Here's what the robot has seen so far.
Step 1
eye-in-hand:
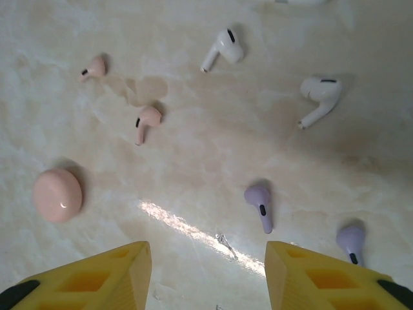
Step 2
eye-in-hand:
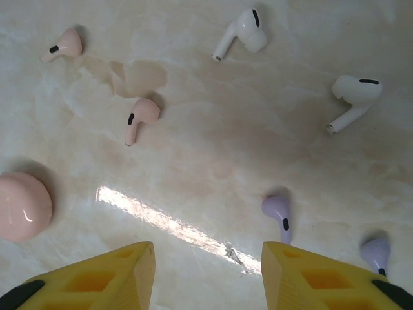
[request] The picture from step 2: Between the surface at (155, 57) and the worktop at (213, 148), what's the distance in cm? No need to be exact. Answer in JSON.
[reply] {"estimate_cm": 7}
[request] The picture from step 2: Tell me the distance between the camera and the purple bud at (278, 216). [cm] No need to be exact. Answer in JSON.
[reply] {"estimate_cm": 15}
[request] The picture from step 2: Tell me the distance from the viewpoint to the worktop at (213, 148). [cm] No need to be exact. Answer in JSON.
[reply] {"estimate_cm": 16}
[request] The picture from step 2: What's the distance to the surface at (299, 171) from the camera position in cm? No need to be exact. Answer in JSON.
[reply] {"estimate_cm": 15}
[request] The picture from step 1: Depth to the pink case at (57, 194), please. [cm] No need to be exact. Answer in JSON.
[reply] {"estimate_cm": 22}
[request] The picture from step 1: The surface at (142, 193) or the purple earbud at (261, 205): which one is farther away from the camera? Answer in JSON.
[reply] {"estimate": "surface at (142, 193)"}
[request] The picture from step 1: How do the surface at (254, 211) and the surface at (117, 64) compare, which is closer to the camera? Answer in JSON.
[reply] {"estimate": "surface at (254, 211)"}
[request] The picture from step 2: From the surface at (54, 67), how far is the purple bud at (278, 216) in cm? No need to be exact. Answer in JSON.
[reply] {"estimate_cm": 18}
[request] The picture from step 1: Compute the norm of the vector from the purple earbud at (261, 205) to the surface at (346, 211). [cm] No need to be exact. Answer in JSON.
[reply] {"estimate_cm": 5}
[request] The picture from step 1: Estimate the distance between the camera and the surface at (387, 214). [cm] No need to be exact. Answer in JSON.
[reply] {"estimate_cm": 15}
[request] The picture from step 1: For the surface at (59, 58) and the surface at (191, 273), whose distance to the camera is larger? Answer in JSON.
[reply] {"estimate": "surface at (59, 58)"}
